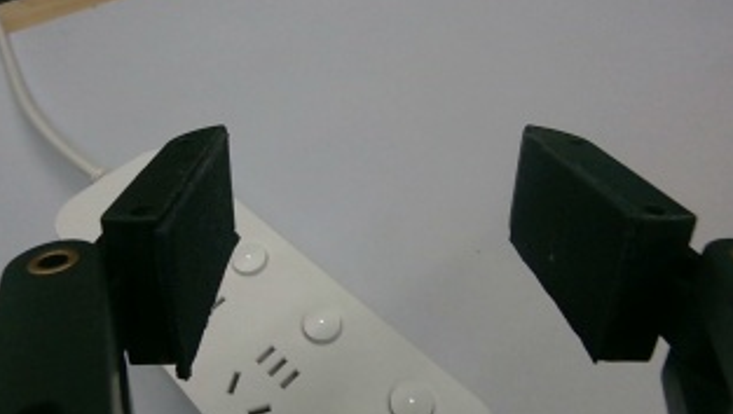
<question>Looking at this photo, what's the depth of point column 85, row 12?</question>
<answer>0.394 meters</answer>
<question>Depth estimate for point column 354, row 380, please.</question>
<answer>0.180 meters</answer>
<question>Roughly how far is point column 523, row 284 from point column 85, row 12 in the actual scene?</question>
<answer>0.389 meters</answer>
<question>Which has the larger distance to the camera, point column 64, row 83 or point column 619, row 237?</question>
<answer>Point column 64, row 83</answer>
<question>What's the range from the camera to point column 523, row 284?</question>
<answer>0.238 meters</answer>
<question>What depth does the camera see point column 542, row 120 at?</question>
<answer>0.309 meters</answer>
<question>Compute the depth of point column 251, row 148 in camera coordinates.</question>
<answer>0.296 meters</answer>
